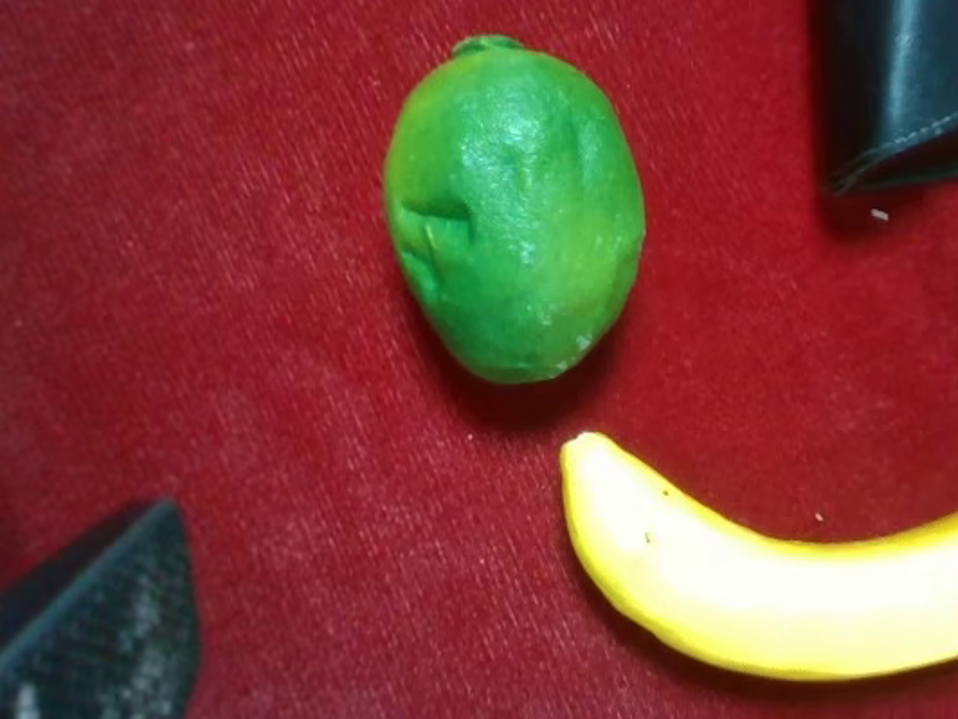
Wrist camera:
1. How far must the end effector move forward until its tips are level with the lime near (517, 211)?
12.9 centimetres
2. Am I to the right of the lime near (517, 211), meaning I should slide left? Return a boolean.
True
